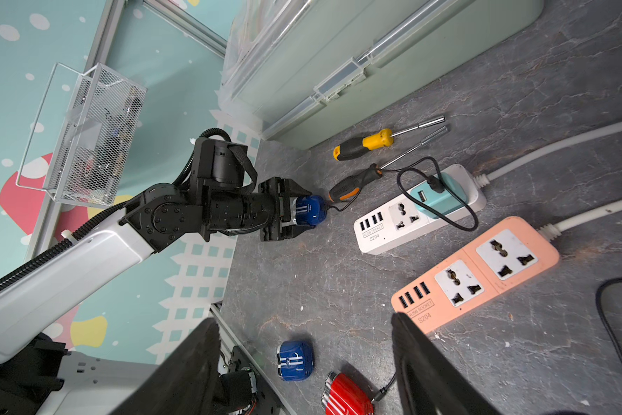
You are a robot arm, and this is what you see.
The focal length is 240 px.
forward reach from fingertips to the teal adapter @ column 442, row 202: 15 centimetres
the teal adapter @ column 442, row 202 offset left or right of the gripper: right by 14 centimetres
